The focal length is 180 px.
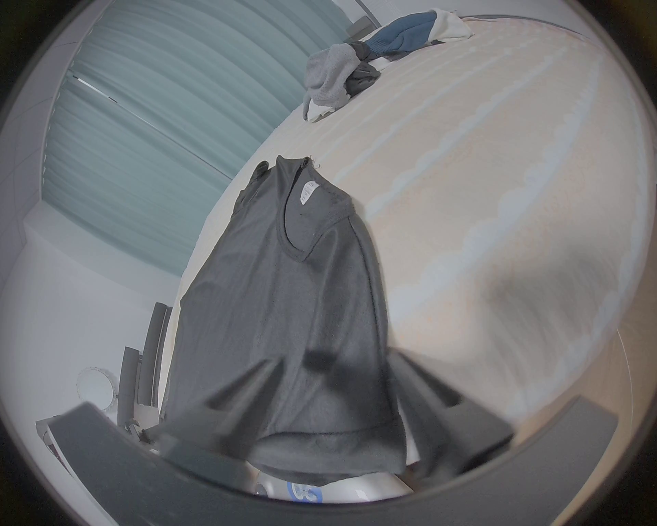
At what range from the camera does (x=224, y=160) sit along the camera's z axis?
125.3 cm

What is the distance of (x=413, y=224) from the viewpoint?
0.105 m

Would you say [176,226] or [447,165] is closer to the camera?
[447,165]

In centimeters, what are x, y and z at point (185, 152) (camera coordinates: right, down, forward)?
(-121.0, -93.9, 109.3)

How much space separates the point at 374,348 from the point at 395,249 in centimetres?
6.2

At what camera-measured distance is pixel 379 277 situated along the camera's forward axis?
0.105 meters

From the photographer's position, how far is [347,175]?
177 mm

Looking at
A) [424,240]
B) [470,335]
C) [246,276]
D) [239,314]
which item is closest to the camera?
[470,335]

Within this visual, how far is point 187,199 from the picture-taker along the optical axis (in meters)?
1.396

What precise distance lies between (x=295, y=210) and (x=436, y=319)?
19.2 cm

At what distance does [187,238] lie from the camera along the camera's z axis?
171.9cm

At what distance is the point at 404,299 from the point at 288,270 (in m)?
0.112

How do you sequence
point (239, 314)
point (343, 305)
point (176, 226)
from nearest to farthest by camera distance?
point (343, 305), point (239, 314), point (176, 226)

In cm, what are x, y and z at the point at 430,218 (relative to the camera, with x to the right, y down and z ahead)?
(6.3, -2.8, 9.9)

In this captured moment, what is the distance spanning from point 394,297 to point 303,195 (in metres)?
0.170

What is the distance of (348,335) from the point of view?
0.382ft

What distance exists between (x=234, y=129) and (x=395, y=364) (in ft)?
5.573

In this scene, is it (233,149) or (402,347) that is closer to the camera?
(402,347)

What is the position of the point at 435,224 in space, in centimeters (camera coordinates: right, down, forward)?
(6.5, -2.3, 9.5)

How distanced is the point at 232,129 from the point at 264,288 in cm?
157.9

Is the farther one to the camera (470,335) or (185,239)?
(185,239)

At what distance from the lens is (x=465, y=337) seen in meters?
0.065

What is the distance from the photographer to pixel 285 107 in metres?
1.079
